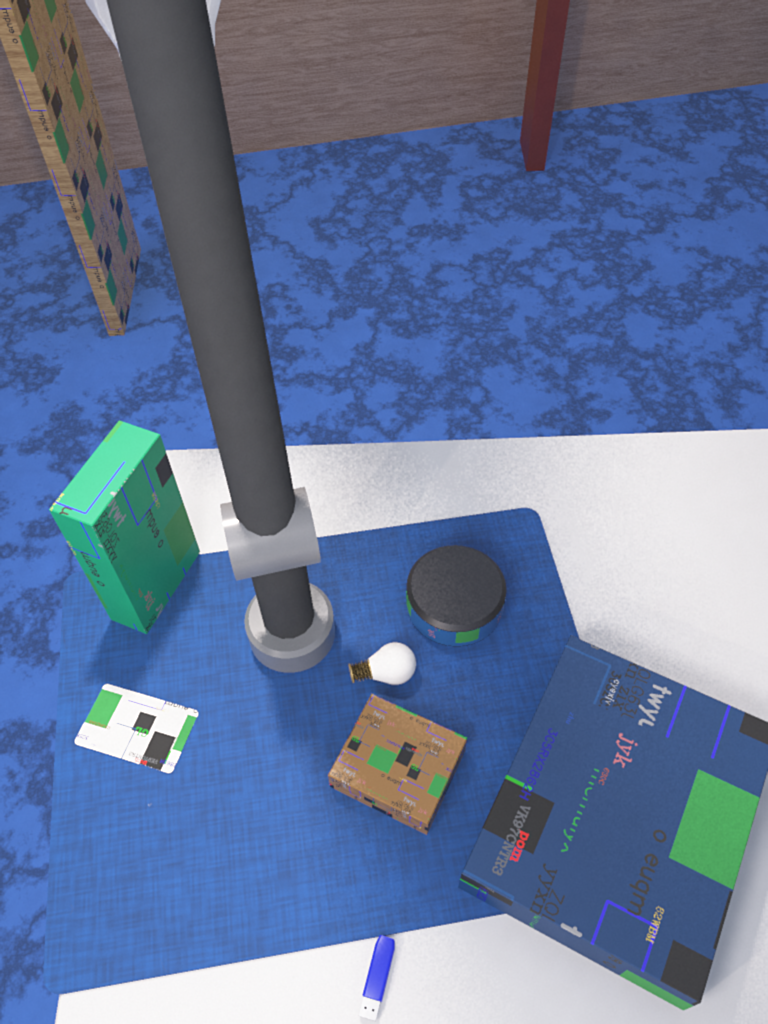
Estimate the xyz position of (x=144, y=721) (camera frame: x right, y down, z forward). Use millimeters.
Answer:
(-195, 170, 721)

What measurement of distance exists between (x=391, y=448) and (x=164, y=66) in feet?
1.701

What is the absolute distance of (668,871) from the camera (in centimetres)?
60.7

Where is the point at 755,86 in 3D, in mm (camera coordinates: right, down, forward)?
(1248, -1430, 2979)

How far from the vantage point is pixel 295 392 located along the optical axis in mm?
2210

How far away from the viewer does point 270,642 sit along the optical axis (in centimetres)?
72.2

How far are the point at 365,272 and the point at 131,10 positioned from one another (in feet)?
7.000

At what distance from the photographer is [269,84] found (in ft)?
8.662

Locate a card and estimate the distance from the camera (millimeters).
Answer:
[137, 728], 718 millimeters

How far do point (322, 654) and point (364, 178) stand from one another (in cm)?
228.1

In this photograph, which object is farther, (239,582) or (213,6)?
(239,582)

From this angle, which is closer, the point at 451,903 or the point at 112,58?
the point at 451,903

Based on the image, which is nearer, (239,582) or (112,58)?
(239,582)

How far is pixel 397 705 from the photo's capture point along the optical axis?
69.6cm

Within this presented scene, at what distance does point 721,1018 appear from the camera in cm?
59.7

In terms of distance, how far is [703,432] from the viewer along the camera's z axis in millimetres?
891

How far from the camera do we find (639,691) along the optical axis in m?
0.683

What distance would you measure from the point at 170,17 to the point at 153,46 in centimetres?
1.4
